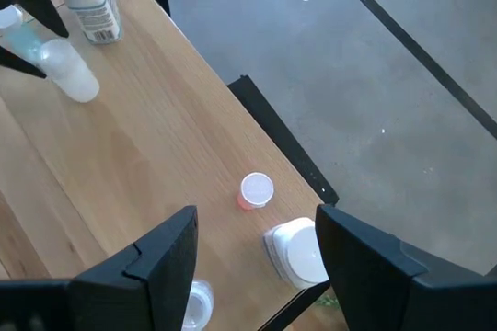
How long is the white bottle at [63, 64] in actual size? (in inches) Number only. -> 2.7
